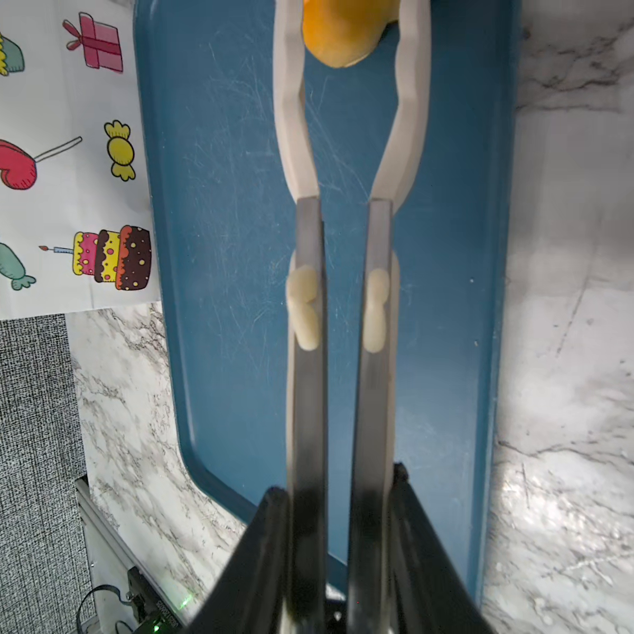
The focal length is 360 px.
Prompt: Along the line the hand is pointing, how far ahead of the fingertips does the orange-yellow bun at (343, 32) lie?
Response: 11 cm

Prompt: wrist cam: the orange-yellow bun at (343, 32) above or below the jaws' center line, how far
Response: 12 cm up

